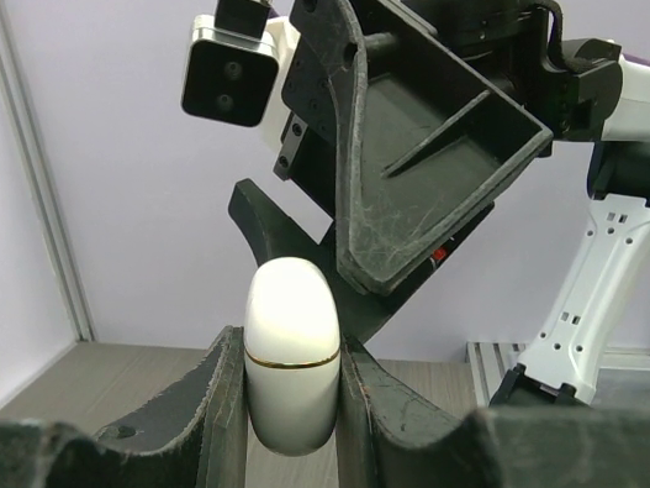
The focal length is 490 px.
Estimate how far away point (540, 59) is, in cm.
25.3
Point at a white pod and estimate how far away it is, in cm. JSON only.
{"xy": [292, 334], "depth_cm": 10.5}
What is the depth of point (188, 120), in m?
0.75
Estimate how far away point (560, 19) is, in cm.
24.8
